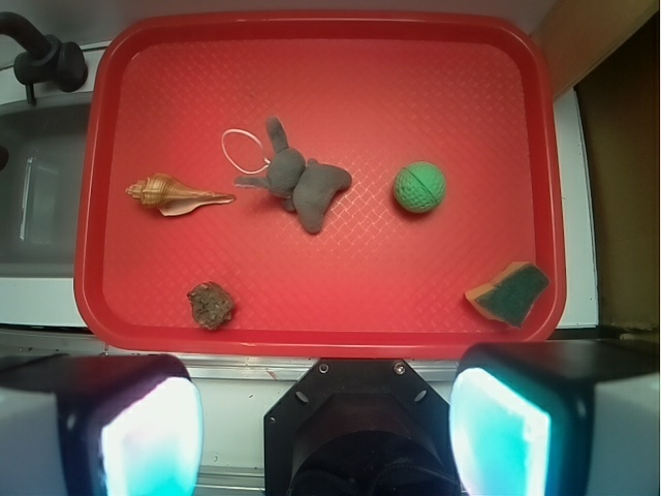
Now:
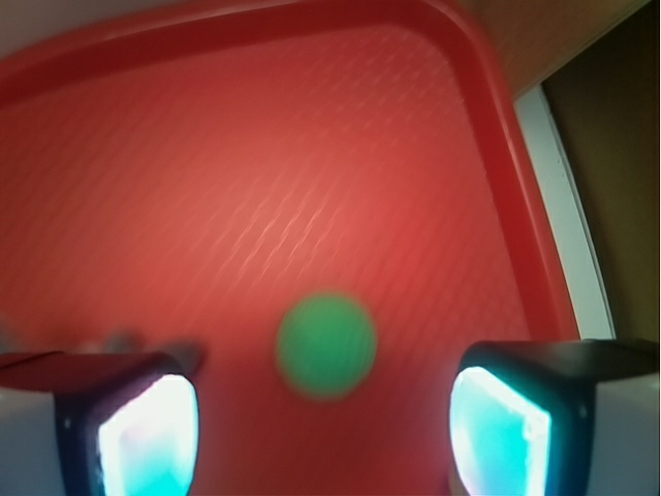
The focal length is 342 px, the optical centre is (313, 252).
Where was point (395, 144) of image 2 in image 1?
[475, 109]
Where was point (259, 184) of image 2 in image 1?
[392, 113]
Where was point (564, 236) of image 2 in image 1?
[572, 191]
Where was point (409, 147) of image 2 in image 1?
[483, 113]
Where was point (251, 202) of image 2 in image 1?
[385, 120]
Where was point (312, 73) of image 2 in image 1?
[436, 61]
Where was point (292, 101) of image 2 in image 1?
[421, 74]
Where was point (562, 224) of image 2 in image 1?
[572, 184]
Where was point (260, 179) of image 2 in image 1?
[393, 110]
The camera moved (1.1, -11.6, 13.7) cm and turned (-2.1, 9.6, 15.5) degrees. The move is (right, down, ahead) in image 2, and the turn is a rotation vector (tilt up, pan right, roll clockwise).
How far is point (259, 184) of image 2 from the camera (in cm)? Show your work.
Same point in image 1: (392, 113)
Lens distortion: small
Corrected for the turn = (392, 113) rotated by (2.1, -9.6, -15.5) degrees = (293, 92)
Shift in y = 92 − 184 = -92 px
Pixels from centre = 92 − 252 = -160 px
Depth = (focal length × move down − pixels from centre × move ahead) ÷ shift = (342 × (-11.6) − (-160) × 13.7) ÷ (-92) = (-3967.2 − (-2192)) ÷ (-92) = -1775.2 ÷ (-92) = 19.3 cm
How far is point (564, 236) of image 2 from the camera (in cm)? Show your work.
Same point in image 1: (572, 191)
Lens distortion: too large to triangulate
Depth by eye ≈ 20.3 cm
